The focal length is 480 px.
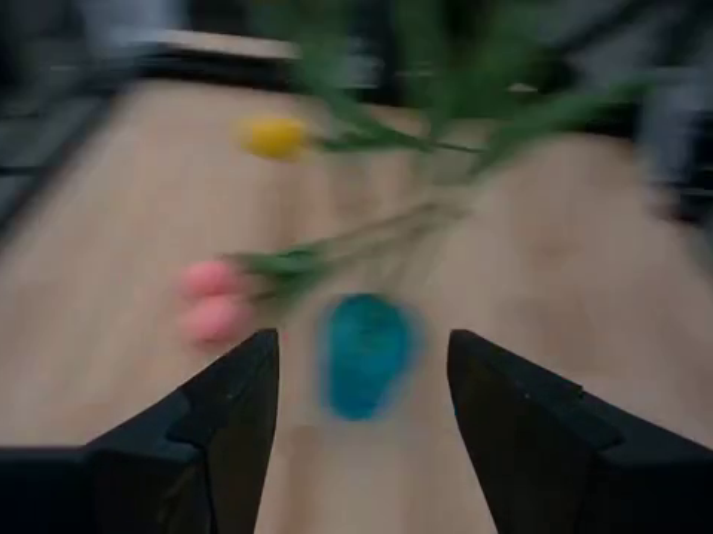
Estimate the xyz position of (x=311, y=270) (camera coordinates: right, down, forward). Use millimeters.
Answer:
(-45, 4, 464)

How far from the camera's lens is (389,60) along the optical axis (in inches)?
26.78

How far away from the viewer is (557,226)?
0.568 m

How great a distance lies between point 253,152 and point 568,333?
408 millimetres

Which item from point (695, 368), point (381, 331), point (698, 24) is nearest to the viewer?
point (381, 331)

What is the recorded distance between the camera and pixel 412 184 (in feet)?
1.932

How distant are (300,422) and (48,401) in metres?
0.187

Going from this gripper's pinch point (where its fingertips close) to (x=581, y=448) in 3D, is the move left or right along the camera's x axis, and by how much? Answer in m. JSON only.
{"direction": "right", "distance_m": 0.026}

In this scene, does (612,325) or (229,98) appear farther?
(229,98)

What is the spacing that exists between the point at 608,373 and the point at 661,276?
16.8 centimetres

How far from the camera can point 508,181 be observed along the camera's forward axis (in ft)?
2.037

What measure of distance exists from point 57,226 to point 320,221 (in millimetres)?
266

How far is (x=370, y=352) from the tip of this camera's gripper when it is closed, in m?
0.212

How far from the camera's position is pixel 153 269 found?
0.440 metres

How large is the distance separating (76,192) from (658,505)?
1.872 ft

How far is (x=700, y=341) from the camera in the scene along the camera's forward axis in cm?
46.9

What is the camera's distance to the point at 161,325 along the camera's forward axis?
0.398m

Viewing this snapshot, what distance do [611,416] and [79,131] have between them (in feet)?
2.117

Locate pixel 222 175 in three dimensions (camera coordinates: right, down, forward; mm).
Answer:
(-157, -106, 553)

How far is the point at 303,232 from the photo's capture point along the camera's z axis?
1.649ft

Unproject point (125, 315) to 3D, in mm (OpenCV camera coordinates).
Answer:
(-198, 41, 400)

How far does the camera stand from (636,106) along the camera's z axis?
713 mm

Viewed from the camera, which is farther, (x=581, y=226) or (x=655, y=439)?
(x=581, y=226)

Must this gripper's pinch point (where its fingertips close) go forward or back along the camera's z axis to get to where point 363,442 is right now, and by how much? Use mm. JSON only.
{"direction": "forward", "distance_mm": 243}

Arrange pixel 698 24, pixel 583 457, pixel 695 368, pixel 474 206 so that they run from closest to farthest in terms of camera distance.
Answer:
pixel 583 457
pixel 695 368
pixel 474 206
pixel 698 24

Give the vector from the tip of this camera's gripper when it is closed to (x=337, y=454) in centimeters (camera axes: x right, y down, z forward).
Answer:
(-1.7, 11.5, 23.4)

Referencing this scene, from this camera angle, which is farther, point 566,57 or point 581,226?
point 566,57
